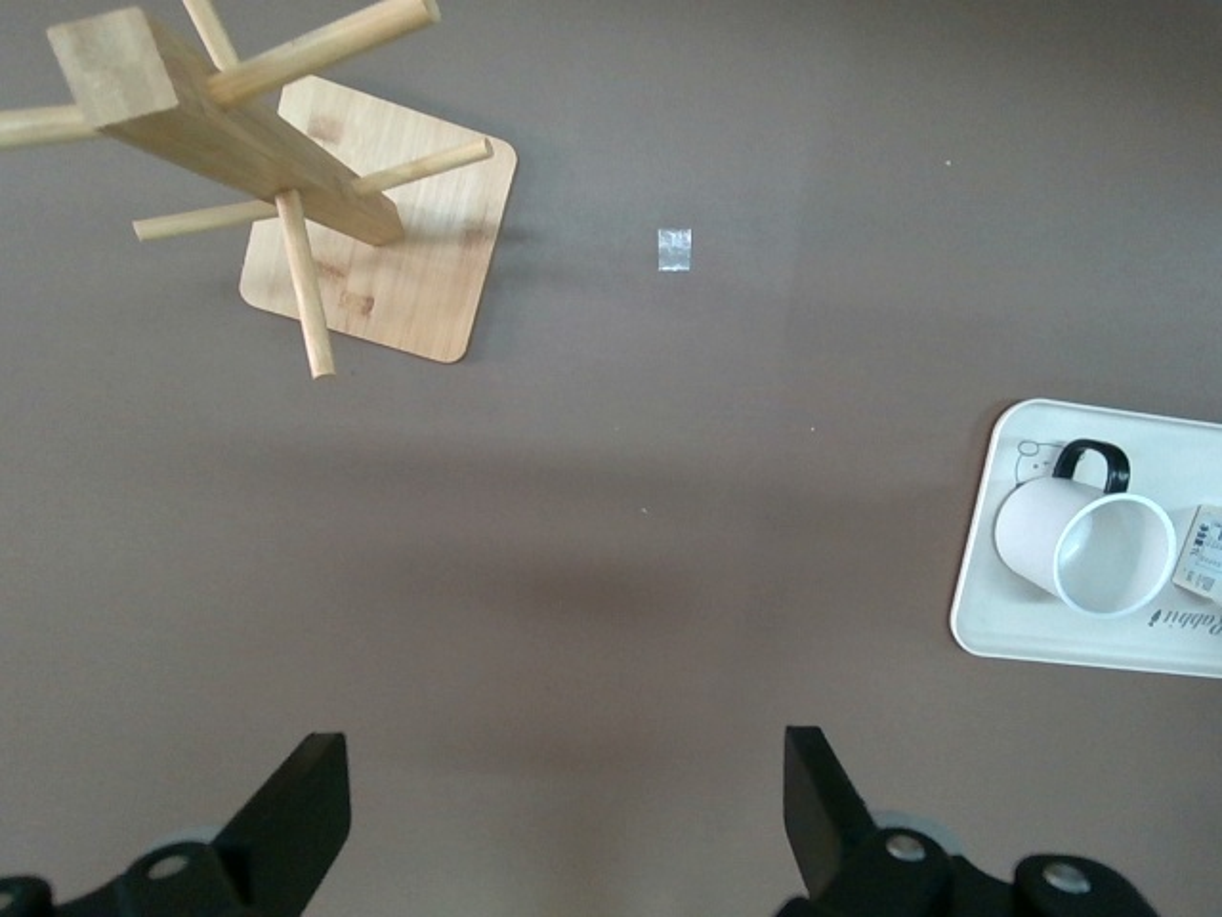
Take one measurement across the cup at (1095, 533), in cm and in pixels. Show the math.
True span ≈ 9.3 cm
Edges: (1037, 585), (1139, 495)
Apparent span = √((1139 − 1037)² + (585 − 495)²) = 136 px
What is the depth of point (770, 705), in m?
0.620
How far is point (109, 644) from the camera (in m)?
0.559
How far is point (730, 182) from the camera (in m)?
0.538
